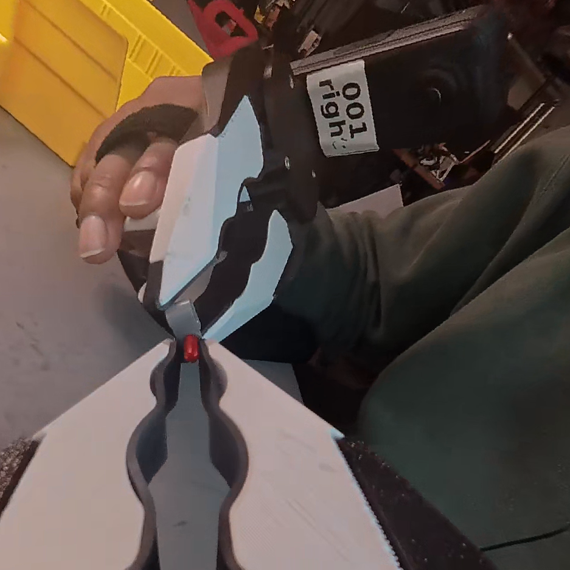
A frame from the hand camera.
[INFO] farther target (the spot at pixel (x=34, y=401), the spot at pixel (x=6, y=132)): spot at pixel (x=6, y=132)
[INFO] d(the spot at pixel (x=34, y=401), the spot at pixel (x=274, y=404)) (centimeters): 14.5
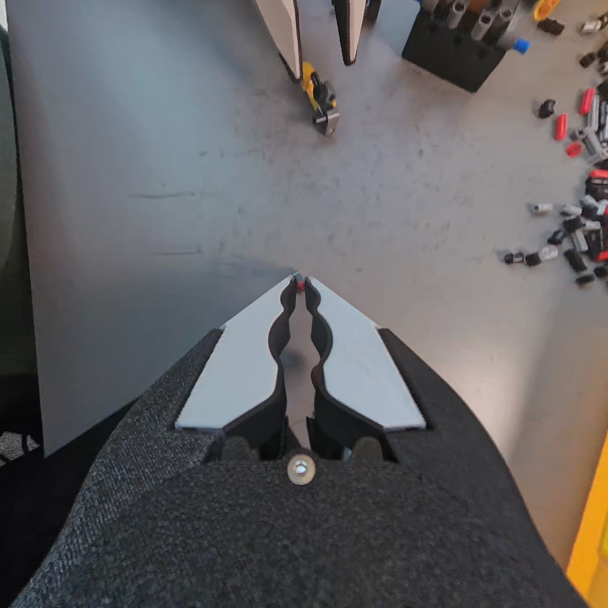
[INFO] farther target (the spot at pixel (x=470, y=441), the spot at pixel (x=396, y=321)): spot at pixel (x=396, y=321)
[INFO] d(the spot at pixel (x=66, y=49), the spot at pixel (x=249, y=242)) (centimeters): 17.4
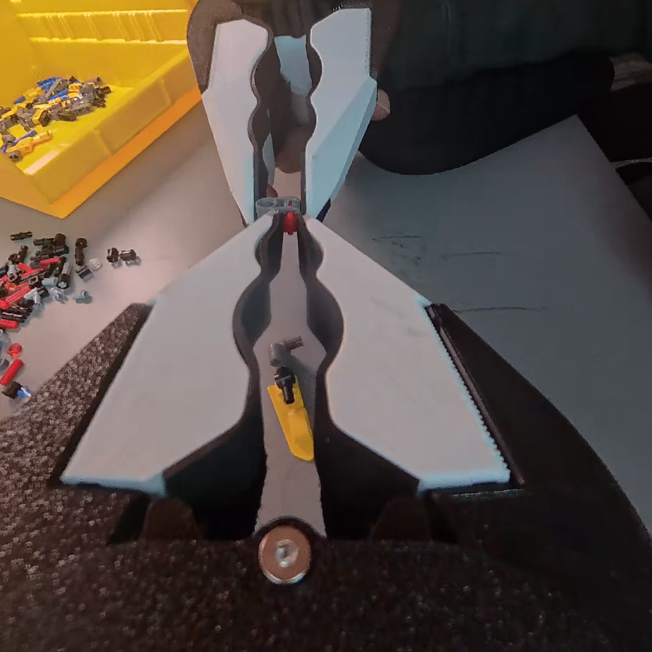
[INFO] farther target (the spot at pixel (x=612, y=119), the spot at pixel (x=629, y=483)): spot at pixel (x=612, y=119)
[INFO] d(the spot at pixel (x=619, y=147), the spot at pixel (x=612, y=119)) (centimeters): 2.5
